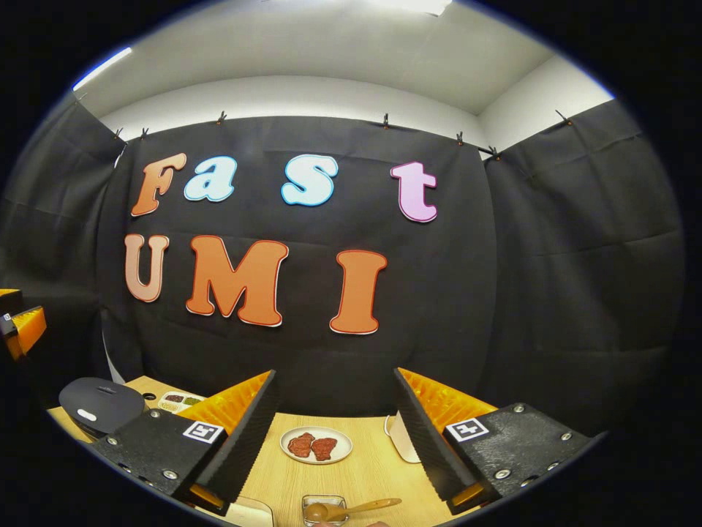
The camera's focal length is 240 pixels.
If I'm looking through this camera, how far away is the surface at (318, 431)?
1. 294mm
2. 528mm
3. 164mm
2
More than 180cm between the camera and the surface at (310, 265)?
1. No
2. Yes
1
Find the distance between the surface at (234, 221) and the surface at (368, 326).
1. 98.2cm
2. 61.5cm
2
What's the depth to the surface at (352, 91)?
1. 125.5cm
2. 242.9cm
1
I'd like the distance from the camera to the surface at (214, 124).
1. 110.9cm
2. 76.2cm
2
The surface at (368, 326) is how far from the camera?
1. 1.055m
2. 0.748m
2
